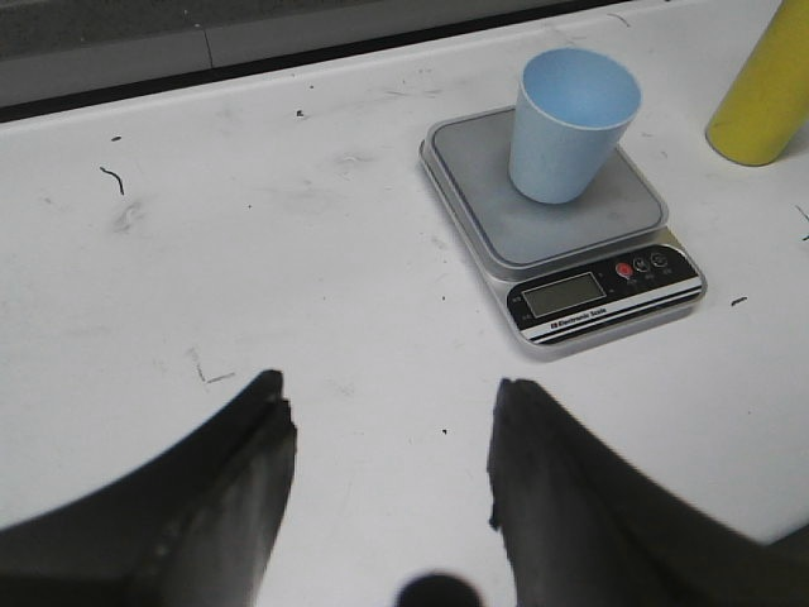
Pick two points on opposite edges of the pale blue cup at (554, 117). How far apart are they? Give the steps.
Real span ≈ 6.9 cm
Opposite edges: (519, 95), (609, 153)
Apparent span = √((609 − 519)² + (153 − 95)²) = 107 px
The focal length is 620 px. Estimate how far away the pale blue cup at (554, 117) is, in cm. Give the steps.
Depth = focal length × real span / apparent span = 620 × 6.9 / 107 = 40.0 cm
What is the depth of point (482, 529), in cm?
35.0
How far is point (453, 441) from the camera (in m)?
0.377
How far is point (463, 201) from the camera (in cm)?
43.7
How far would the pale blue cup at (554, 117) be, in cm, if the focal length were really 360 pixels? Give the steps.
Depth = focal length × real span / apparent span = 360 × 6.9 / 107 = 23.2 cm
